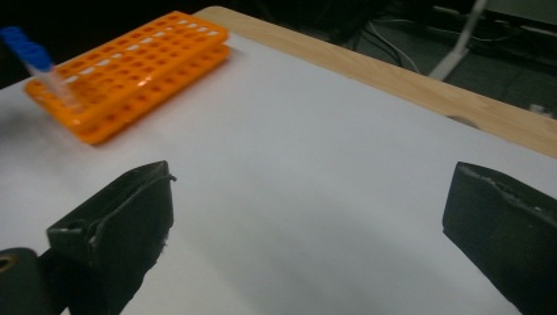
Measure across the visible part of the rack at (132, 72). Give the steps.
Real size ≈ 23.9 cm
Edge pixels: (55, 118), (219, 27)
Size in the image = sqrt((219 - 55)^2 + (118 - 27)^2) = 188 px
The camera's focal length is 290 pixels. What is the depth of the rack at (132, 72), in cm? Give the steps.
Depth = focal length * real size / size in the image = 290 * 23.9 / 188 = 36.9 cm
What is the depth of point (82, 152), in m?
0.333
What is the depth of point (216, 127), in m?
0.349
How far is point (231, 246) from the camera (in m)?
0.251
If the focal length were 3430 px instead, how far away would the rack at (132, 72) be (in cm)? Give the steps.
Depth = focal length * real size / size in the image = 3430 * 23.9 / 188 = 436.0 cm
